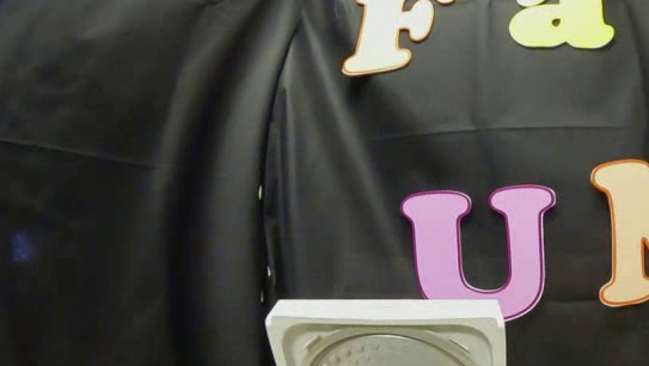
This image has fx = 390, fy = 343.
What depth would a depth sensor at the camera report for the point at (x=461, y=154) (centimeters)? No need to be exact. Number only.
72
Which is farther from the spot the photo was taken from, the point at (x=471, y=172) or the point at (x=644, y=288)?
point at (x=471, y=172)
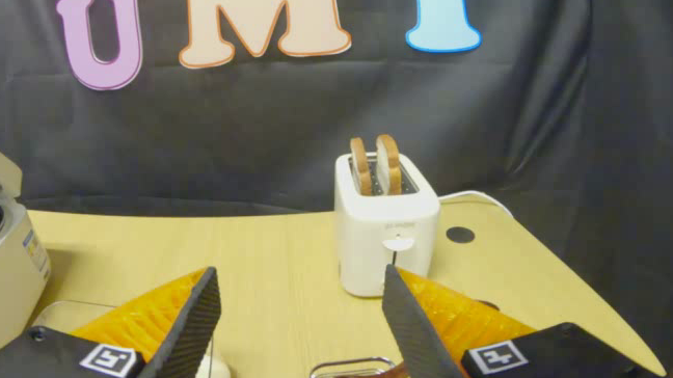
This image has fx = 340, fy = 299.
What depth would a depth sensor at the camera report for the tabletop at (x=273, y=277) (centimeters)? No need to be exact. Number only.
50
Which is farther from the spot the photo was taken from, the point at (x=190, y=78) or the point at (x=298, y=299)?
point at (x=190, y=78)
